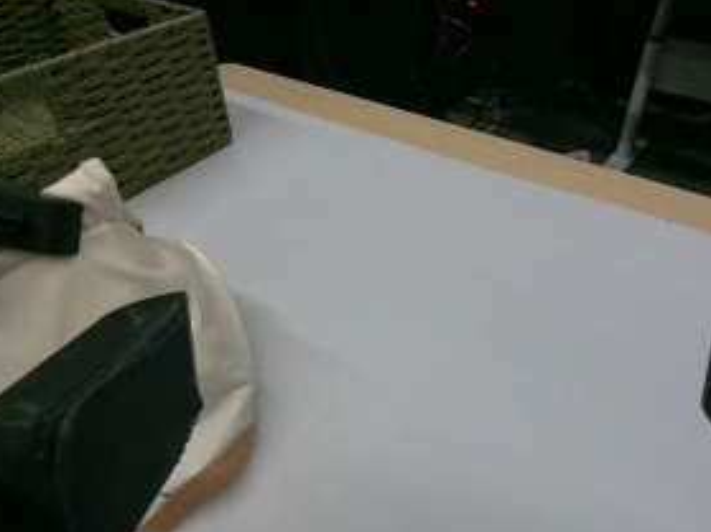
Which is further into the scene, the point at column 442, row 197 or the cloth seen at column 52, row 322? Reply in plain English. The farther one is the point at column 442, row 197.
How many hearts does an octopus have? An octopus has three hearts.
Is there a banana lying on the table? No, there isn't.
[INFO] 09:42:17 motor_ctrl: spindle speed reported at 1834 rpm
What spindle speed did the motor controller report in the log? The log reported a spindle speed of 1834 rpm.
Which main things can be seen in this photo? A woven basket, cream fabric, a table and dark gripper parts.
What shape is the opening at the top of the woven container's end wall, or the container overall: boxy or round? The woven container is boxy, with straight sides and corners.
